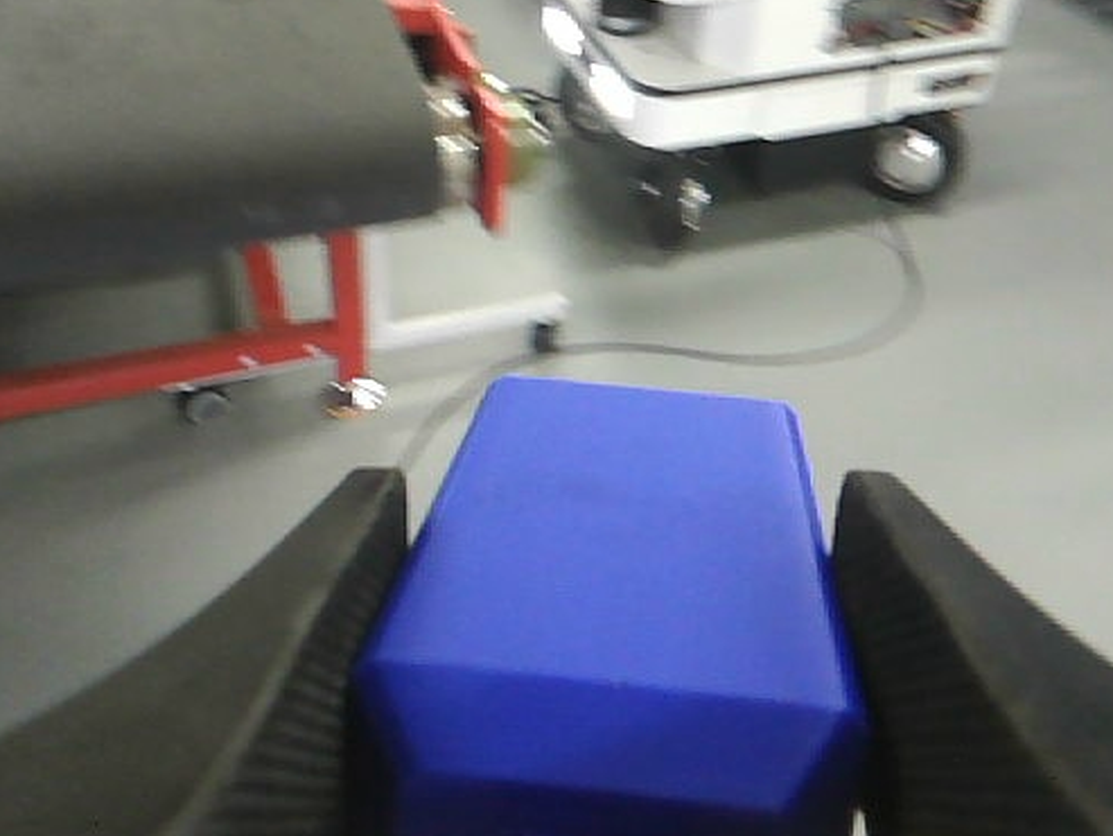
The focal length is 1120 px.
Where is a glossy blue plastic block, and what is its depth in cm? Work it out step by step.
Location: (606, 665)
Endpoints: (384, 615), (836, 615)
Apparent span = 836 − 384 = 452 px
Physical span ≈ 4.2 cm
Depth = focal length × physical span / apparent span = 1120 × 4.2 / 452 = 10.4 cm
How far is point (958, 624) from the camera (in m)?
0.09
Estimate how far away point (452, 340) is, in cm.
171.1
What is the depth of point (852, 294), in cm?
189.3
